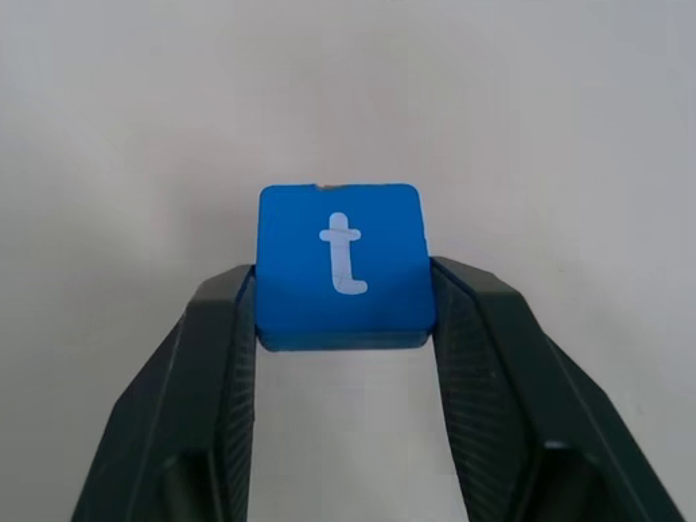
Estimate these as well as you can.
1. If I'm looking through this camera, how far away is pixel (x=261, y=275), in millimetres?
95
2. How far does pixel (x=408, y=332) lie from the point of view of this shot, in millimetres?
92
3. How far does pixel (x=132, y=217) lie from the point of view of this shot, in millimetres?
148
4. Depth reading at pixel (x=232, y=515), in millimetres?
66
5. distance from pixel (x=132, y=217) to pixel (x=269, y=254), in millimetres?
70
